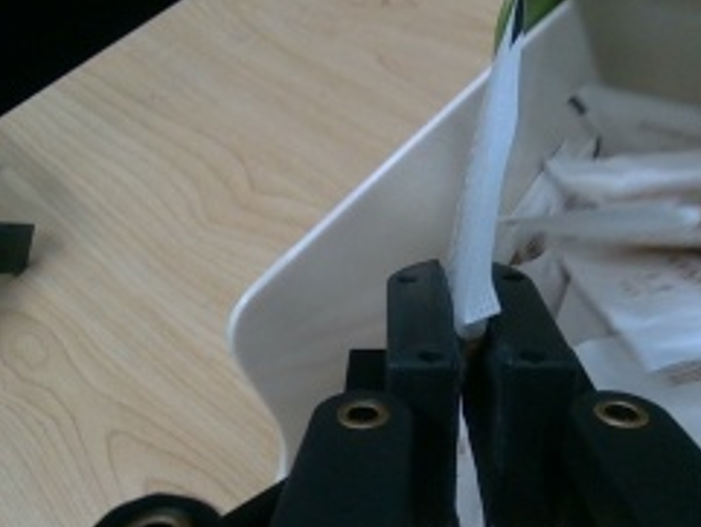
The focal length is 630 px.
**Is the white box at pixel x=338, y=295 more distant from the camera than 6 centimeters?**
yep

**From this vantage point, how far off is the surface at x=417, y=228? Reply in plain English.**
Roughly 13.6 centimeters.

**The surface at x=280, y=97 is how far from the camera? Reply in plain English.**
Looks like 35.5 centimeters.

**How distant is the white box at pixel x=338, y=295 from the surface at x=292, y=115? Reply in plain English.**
Approximately 22.6 centimeters.

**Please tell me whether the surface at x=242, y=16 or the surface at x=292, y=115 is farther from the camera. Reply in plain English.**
The surface at x=242, y=16 is deeper.

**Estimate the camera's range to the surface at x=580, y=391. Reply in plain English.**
The surface at x=580, y=391 sits about 7.5 centimeters away.

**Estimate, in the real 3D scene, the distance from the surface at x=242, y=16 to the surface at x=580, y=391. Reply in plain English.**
That's roughly 40.5 centimeters.

